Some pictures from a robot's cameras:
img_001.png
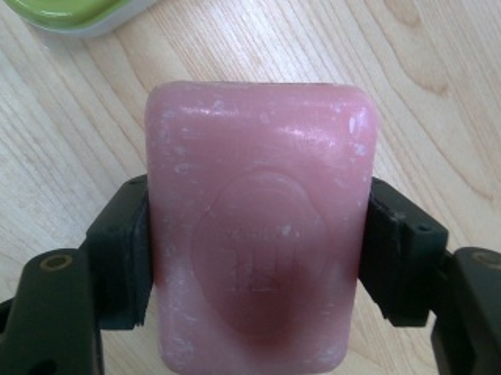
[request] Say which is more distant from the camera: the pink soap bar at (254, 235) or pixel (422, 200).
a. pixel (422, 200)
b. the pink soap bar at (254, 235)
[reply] a
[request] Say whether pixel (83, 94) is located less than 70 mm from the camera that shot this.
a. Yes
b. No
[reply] b
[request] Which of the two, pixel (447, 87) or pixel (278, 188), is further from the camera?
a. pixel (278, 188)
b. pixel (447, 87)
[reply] b
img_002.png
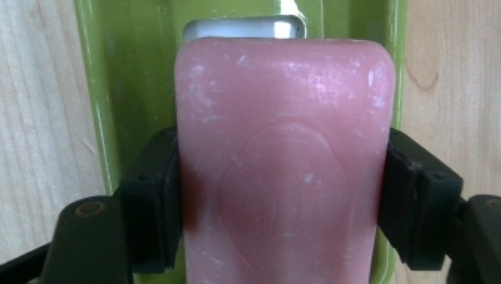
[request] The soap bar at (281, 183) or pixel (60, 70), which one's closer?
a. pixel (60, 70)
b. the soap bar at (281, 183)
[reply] b
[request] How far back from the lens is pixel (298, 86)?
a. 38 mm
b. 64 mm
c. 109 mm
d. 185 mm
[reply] b
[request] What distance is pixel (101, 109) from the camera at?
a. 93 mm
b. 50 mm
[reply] a
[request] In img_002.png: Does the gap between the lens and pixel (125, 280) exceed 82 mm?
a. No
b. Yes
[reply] a
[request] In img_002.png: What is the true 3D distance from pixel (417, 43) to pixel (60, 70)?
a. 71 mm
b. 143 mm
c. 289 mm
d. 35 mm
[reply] b
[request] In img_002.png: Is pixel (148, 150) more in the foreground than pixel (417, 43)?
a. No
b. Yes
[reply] b
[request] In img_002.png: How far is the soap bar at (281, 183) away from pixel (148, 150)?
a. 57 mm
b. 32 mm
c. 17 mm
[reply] b
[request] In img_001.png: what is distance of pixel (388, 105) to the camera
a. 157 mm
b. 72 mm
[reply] a
